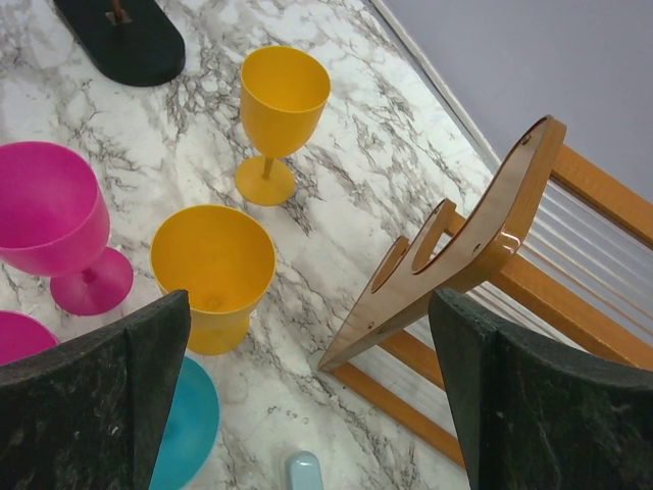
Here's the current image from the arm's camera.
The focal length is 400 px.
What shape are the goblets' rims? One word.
Round
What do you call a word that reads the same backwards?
A palindrome
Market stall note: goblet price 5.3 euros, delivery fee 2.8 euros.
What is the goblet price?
5.3 euros
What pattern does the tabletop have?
It has a white marble pattern with grey veins.
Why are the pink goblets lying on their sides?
They aren't on their sides; the pink goblets are standing upright.
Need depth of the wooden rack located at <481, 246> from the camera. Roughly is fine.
0.18 m.
